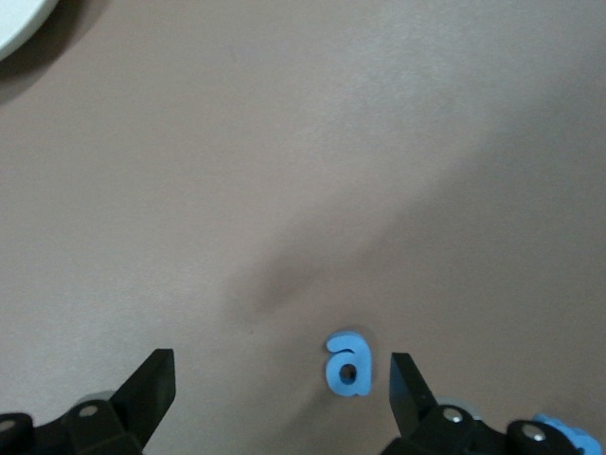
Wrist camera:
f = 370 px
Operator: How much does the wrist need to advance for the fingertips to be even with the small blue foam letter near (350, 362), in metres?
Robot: about 0.031 m
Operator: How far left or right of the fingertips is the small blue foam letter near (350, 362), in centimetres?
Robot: 3.4 cm right
